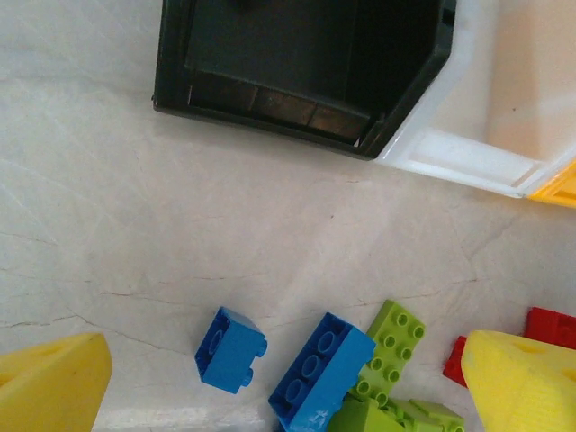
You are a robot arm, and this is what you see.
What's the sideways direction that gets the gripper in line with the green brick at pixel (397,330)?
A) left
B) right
B) right
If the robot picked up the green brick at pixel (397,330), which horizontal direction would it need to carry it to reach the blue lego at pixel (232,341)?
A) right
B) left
B) left
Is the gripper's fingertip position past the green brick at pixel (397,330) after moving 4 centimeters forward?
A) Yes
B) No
B) No
